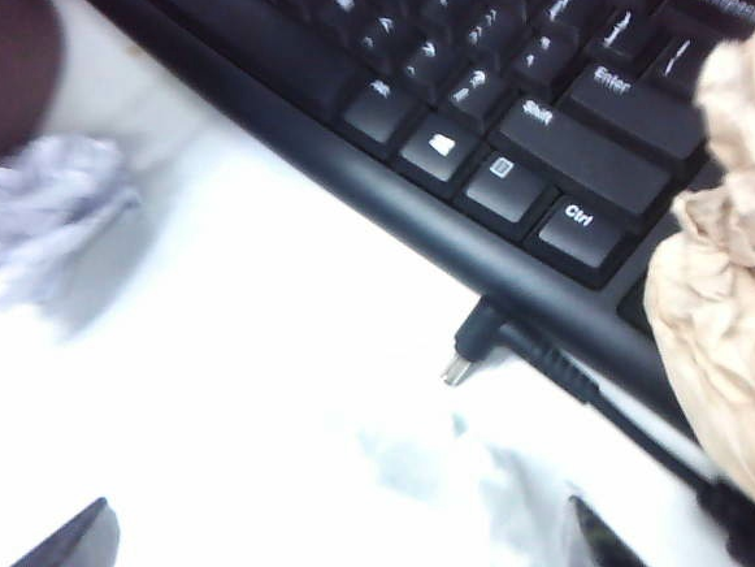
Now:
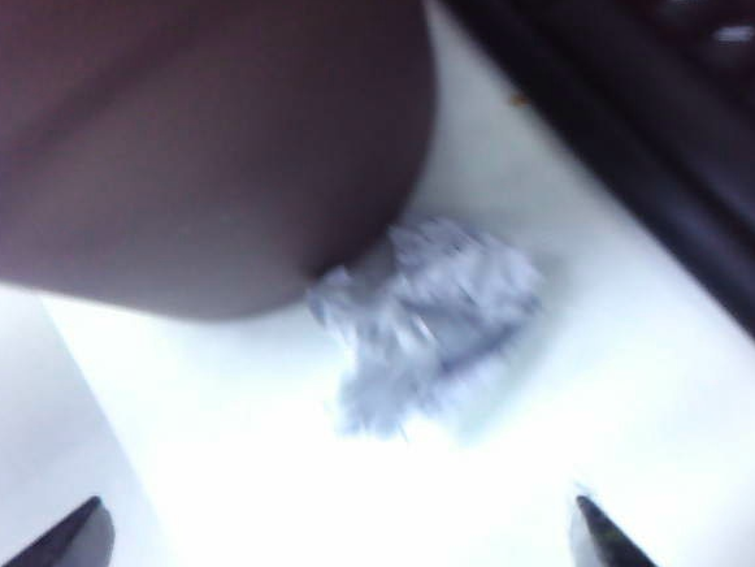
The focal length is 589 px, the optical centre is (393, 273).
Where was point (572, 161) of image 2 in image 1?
[178, 87]
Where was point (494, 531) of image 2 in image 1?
[104, 400]
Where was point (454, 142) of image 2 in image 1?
[78, 89]
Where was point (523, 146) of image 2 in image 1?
[137, 82]
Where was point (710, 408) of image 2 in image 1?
[289, 247]
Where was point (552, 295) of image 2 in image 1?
[161, 190]
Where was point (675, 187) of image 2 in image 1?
[237, 77]
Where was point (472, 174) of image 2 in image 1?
[94, 111]
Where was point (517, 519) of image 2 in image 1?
[126, 383]
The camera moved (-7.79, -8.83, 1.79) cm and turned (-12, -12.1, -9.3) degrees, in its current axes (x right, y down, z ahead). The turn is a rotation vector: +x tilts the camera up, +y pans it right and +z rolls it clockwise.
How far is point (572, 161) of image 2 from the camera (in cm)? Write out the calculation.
Same point in image 1: (178, 87)
Lens distortion: small
Corrected for the turn = (178, 87) rotated by (12, 12.1, 9.3) degrees = (341, -72)
Shift in y = -72 − 161 = -233 px
Pixels from centre = -72 − 273 = -345 px
Depth = (focal length × move down − pixels from centre × move ahead) ÷ shift = (589 × (-8.83) − (-345) × 1.79) ÷ (-233) = (-5200.87 − (-617.55)) ÷ (-233) = -4583.32 ÷ (-233) = 19.7 cm
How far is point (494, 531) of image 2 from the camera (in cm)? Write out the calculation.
Same point in image 1: (104, 400)
Lens distortion: small
Corrected for the turn = (104, 400) rotated by (12, 12.1, 9.3) degrees = (243, 236)
Shift in y = 236 − 531 = -295 px
Pixels from centre = 236 − 273 = -37 px
Depth = (focal length × move down − pixels from centre × move ahead) ÷ shift = (589 × (-8.83) − (-37) × 1.79) ÷ (-295) = (-5200.87 − (-66.23)) ÷ (-295) = -5134.64 ÷ (-295) = 17.4 cm
